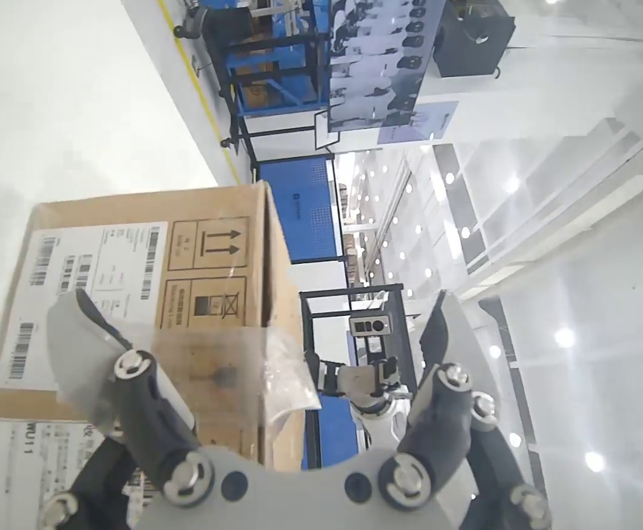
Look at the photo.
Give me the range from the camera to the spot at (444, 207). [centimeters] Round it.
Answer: ~516 cm
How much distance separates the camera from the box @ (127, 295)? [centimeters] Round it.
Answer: ~15 cm
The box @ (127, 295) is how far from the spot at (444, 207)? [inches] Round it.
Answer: ~219 in
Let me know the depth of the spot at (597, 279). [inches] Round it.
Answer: ~142 in
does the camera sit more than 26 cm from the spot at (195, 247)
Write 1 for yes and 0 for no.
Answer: 0
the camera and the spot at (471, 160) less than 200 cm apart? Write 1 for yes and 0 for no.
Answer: 0
